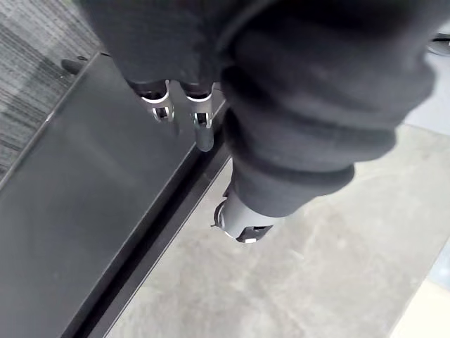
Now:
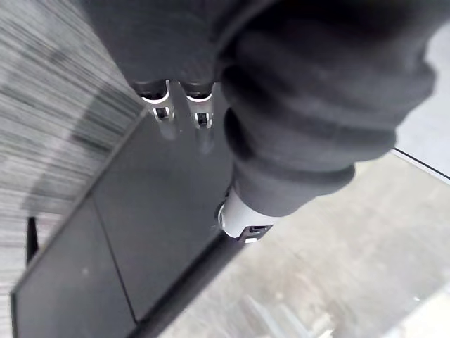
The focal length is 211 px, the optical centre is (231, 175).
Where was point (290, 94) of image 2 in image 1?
on the gripper
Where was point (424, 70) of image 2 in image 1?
on the gripper
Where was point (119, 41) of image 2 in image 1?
on the gripper
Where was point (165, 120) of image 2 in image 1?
on the gripper
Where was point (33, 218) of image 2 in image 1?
out of view
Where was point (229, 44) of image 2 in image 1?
on the gripper
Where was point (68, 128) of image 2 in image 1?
out of view
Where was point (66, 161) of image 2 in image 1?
out of view
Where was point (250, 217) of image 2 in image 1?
on the gripper
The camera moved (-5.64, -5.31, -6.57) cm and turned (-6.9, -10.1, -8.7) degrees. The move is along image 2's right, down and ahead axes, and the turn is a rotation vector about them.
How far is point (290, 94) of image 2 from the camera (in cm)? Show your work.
Same point in image 1: it moves with the camera, so can't triangulate
Depth by eye ≈ 5.4 cm
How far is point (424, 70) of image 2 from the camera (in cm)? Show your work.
Same point in image 1: it moves with the camera, so can't triangulate
Depth by eye ≈ 4.8 cm
